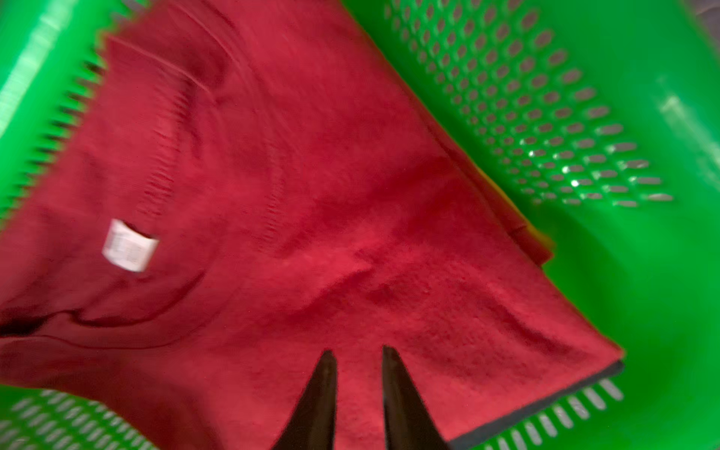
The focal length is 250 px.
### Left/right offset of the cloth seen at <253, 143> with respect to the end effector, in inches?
2.2 inches left.

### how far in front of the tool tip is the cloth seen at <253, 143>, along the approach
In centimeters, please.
Roughly 7.3 centimeters.

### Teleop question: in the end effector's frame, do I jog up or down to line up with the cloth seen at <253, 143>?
Up.

